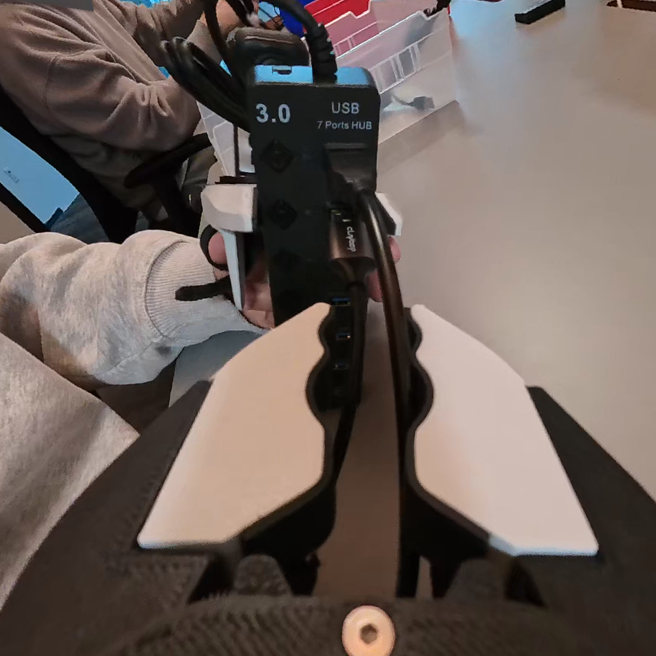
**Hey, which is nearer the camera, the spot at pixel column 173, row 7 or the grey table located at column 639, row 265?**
the grey table located at column 639, row 265

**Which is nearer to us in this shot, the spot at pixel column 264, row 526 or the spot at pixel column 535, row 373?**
the spot at pixel column 264, row 526

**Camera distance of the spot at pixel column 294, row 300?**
209 mm

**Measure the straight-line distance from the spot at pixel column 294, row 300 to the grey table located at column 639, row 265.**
201 mm

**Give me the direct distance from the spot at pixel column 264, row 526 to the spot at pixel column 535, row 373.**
196 mm

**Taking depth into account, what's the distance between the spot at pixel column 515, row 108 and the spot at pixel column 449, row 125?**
70 mm

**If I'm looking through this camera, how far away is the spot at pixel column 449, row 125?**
474 mm

